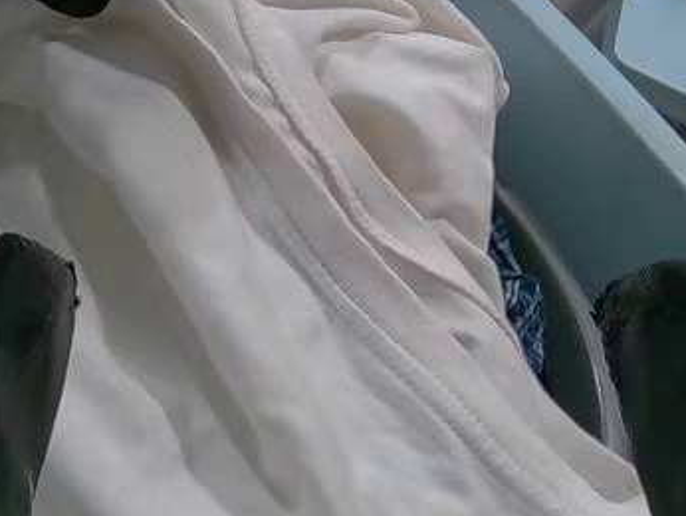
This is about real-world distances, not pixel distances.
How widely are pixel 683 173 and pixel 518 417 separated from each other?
0.546 ft

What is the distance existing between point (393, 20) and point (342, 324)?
4.86 inches

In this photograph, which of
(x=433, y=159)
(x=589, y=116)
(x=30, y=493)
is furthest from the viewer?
(x=589, y=116)

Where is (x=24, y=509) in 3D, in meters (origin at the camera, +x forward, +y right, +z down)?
(0.085, -0.035, 0.027)

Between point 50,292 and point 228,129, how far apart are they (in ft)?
0.487

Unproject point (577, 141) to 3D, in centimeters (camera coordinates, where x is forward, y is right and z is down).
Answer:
(38.3, 10.8, -5.3)

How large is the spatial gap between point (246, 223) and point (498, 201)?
0.198 meters

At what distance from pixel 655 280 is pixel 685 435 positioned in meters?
0.019

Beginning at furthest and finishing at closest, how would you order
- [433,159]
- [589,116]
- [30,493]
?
1. [589,116]
2. [433,159]
3. [30,493]

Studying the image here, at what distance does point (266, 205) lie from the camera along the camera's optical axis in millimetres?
235

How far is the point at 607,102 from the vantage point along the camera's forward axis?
14.67 inches

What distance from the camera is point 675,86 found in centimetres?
107.5

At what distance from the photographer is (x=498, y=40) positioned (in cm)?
40.3

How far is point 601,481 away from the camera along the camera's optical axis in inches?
10.52

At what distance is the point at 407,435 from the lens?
0.230 meters

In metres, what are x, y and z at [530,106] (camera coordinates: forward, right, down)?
(0.397, 0.089, -0.073)

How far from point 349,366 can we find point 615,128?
0.203m

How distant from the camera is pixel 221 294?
214mm

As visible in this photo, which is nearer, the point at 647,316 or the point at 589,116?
the point at 647,316

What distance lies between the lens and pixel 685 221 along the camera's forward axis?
0.356 metres

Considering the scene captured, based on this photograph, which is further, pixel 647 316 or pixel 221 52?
pixel 221 52

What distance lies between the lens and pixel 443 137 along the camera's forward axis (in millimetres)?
296
